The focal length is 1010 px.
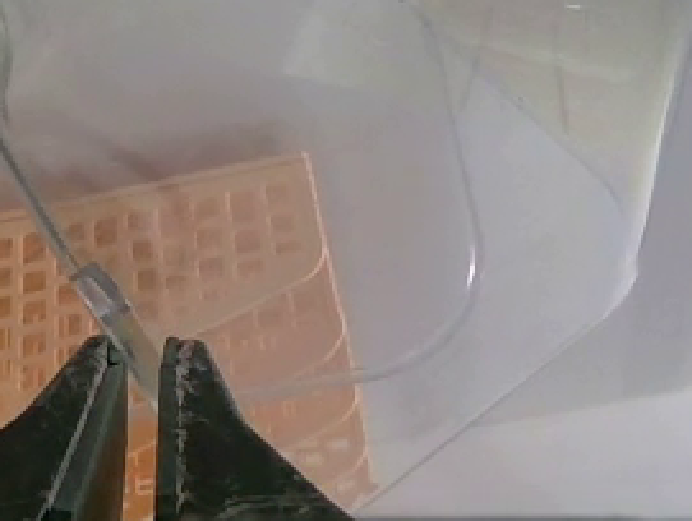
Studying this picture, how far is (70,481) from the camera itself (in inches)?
3.45

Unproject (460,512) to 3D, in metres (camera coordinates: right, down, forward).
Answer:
(0.101, 0.229, 0.943)

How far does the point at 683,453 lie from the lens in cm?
94.7

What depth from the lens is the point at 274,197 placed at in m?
0.607

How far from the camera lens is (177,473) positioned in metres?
0.091

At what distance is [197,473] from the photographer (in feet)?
0.299

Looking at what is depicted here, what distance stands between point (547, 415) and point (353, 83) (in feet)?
1.622

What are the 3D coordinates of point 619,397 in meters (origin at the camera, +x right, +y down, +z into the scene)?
(0.244, 0.124, 0.963)

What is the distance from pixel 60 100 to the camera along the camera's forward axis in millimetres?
532

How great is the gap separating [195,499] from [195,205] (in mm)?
514

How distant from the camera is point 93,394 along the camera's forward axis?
0.372ft

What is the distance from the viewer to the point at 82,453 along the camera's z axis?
95 millimetres

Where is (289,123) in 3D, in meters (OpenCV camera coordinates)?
(-0.034, -0.081, 0.598)

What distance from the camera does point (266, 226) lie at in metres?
0.607
